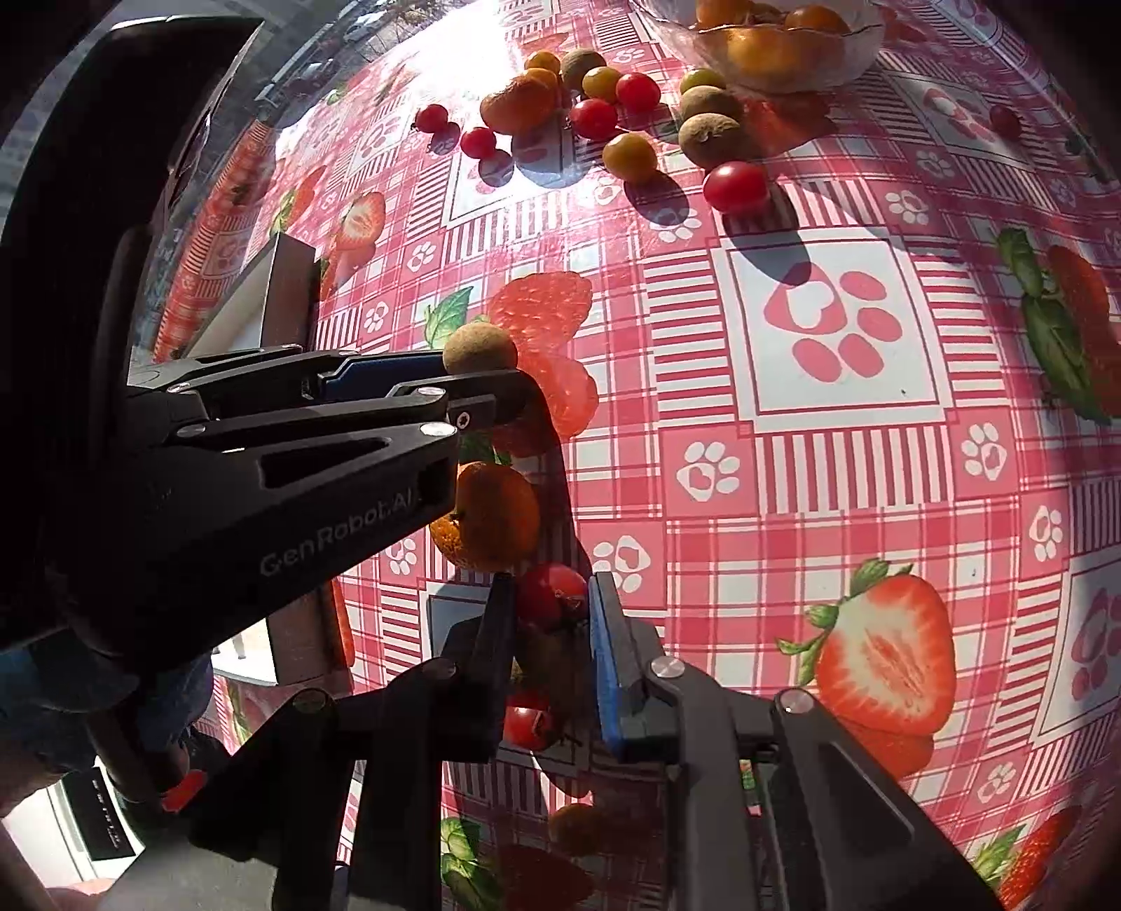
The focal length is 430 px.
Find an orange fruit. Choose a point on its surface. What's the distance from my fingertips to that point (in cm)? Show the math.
Where the fingertips would meet: pixel (553, 597), depth ~ 12.9 cm
Orange fruit: pixel (492, 530), depth ~ 12.9 cm
Forward = object depth - fingertip depth = 12.9 - 12.9 = 0.0 cm
Right of the fingertips ~ -1.9 cm
Down from the fingertips ~ -2.1 cm
Straight-line distance = sqrt(forward**2 + right**2 + down**2) = sqrt(0.0**2 + (-1.9)**2 + (-2.1)**2) = 2.8 cm
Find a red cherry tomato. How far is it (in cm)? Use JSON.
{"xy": [737, 188], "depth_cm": 11.2}
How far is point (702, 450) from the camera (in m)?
0.13
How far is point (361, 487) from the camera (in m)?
0.06
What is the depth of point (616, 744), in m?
0.07
